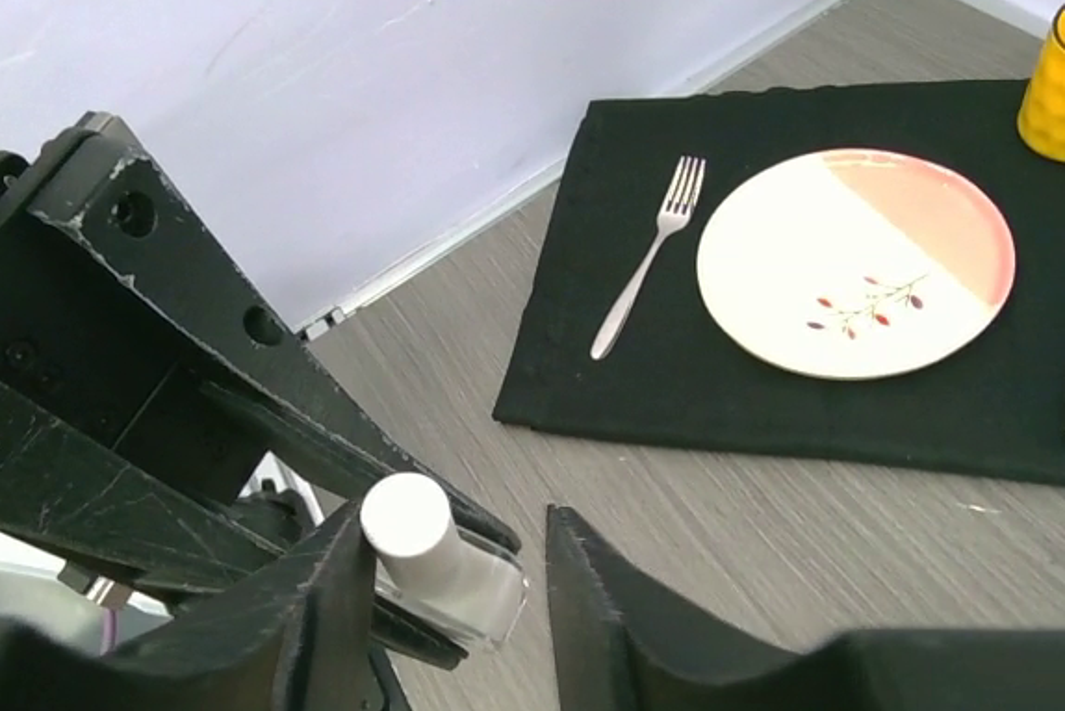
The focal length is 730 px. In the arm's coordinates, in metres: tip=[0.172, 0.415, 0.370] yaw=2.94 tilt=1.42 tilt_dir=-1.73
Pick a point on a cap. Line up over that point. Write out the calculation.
Cap: pixel (407, 517)
Spot straight below the gripper: (460, 523)
Offset right in the image ~ -0.002 m
Offset up in the image ~ -0.010 m
Image right, in the arm's axes = (cos(yaw), sin(yaw)) = (cos(2.94), sin(2.94)) = (-0.980, 0.200)
Image up, in the arm's axes = (-sin(yaw), cos(yaw)) = (-0.200, -0.980)
Move = offset right * image right + offset up * image up = -0.002 * (-0.980, 0.200) + (-0.010) * (-0.200, -0.980) = (0.004, 0.009) m
Goal = tip + move = (0.172, 0.415) + (0.004, 0.009) = (0.176, 0.424) m
Length of the move = sqrt(0.004**2 + 0.009**2) = 0.010 m
Lined up to begin with (within 0.02 m)? 0.010 < 0.02, so yes
